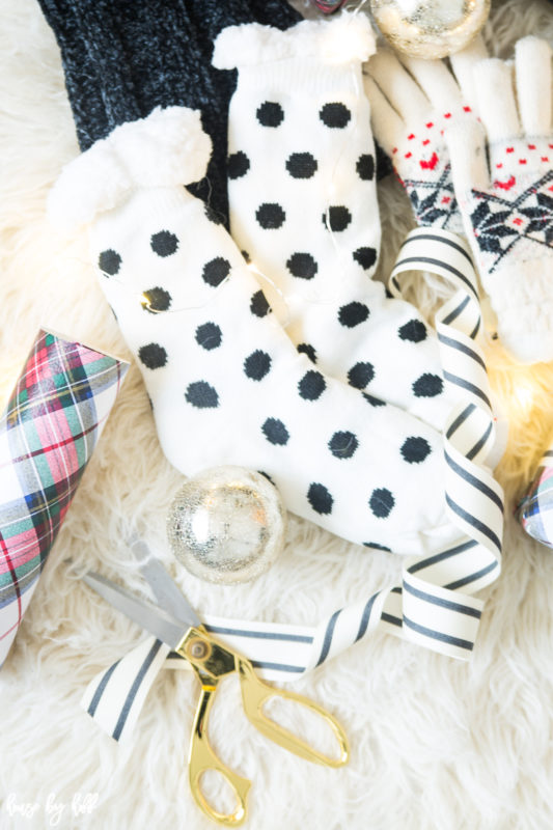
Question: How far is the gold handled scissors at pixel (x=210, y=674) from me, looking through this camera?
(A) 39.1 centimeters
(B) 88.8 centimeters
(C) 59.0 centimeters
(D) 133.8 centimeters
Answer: C

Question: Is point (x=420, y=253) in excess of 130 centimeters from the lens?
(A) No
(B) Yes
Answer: A

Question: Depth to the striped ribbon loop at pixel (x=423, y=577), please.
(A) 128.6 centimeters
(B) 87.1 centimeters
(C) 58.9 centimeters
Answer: C

